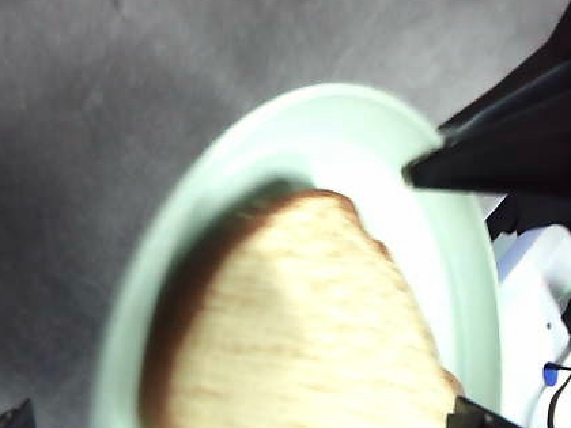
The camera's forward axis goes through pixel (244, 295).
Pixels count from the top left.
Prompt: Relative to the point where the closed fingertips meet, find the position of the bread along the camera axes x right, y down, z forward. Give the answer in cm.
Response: (1.5, -0.1, 3.0)

